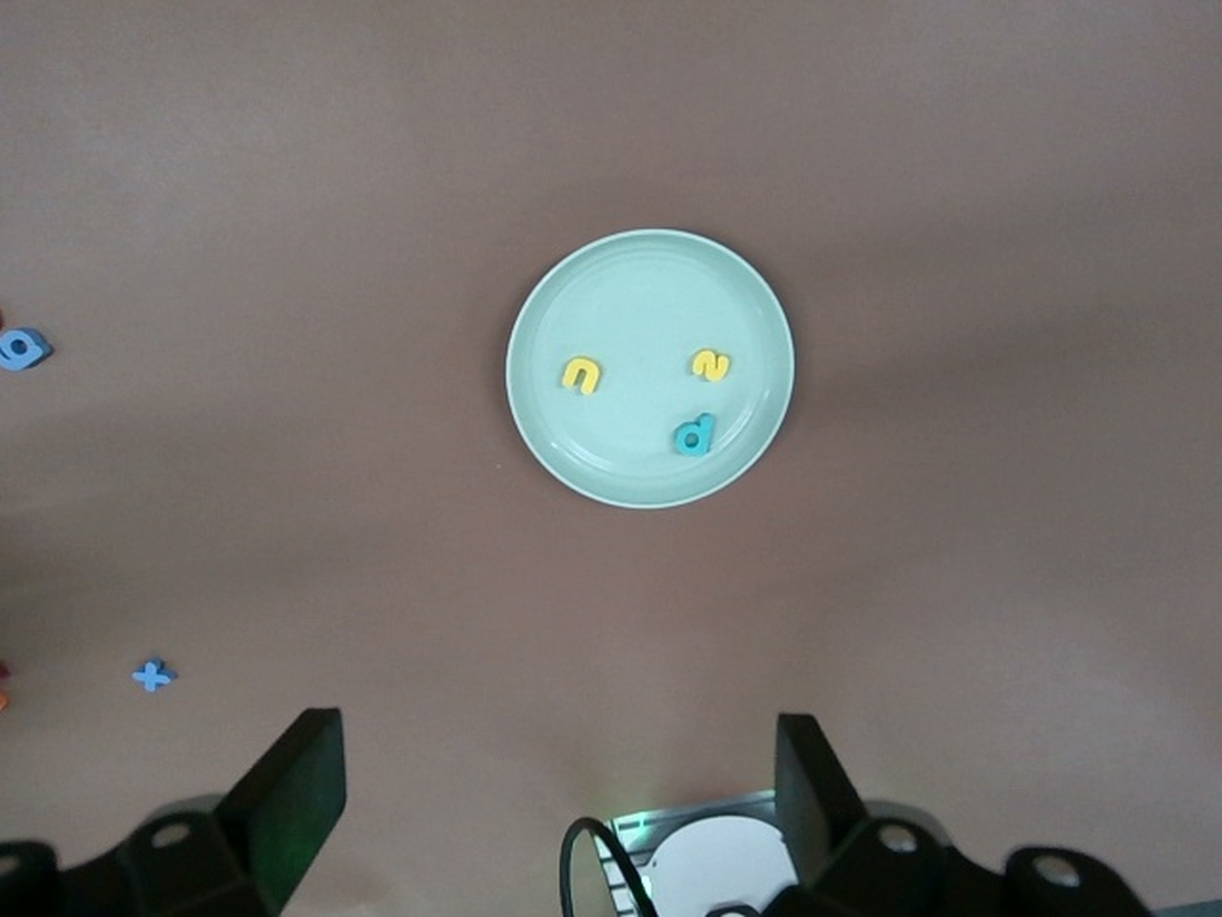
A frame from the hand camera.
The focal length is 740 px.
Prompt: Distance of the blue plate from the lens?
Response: 52 cm.

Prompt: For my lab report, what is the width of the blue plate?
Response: 20 cm.

